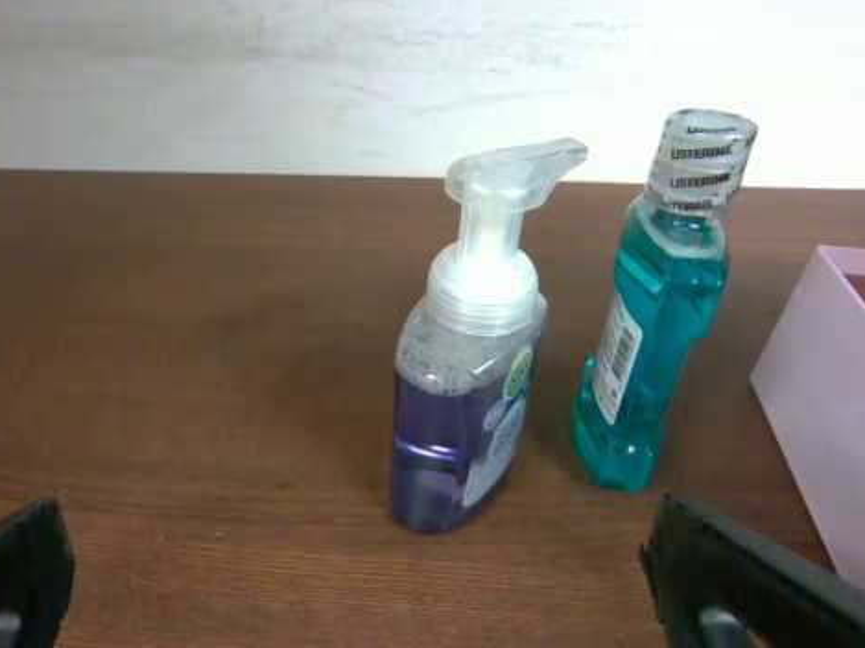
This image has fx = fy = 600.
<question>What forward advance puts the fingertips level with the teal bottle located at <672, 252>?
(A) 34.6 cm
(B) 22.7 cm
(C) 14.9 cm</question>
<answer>(C) 14.9 cm</answer>
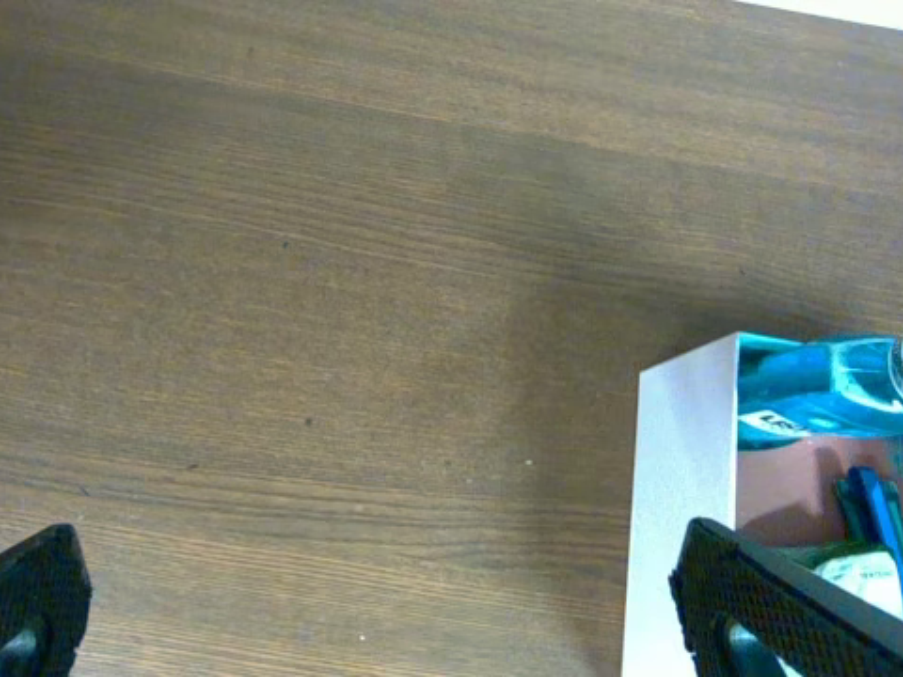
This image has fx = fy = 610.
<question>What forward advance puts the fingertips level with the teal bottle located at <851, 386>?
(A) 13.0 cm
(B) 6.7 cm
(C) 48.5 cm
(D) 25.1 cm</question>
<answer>(A) 13.0 cm</answer>
